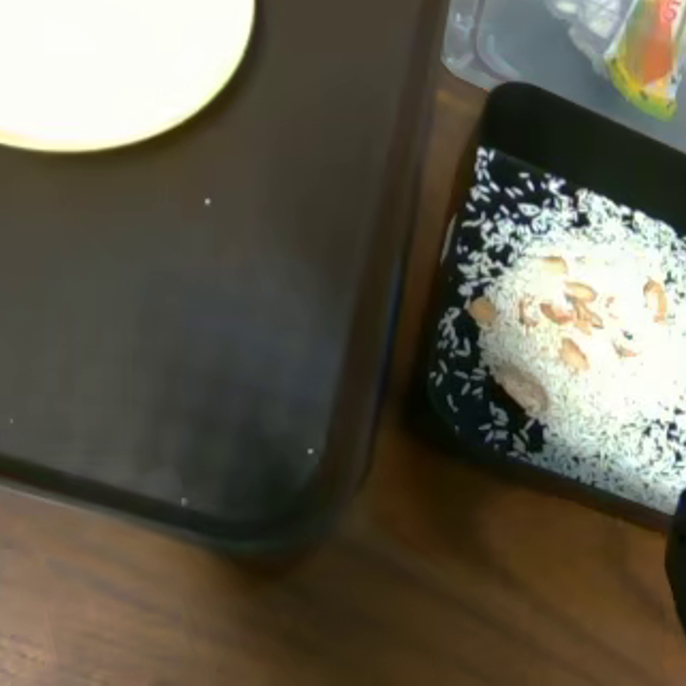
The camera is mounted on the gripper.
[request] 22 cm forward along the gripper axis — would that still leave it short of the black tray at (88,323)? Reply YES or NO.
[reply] NO.
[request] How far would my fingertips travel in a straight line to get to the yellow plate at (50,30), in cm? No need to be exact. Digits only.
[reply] 30
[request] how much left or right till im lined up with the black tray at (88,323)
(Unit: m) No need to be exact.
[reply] 0.09 left
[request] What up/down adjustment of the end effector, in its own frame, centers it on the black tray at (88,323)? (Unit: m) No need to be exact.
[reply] 0.05 down
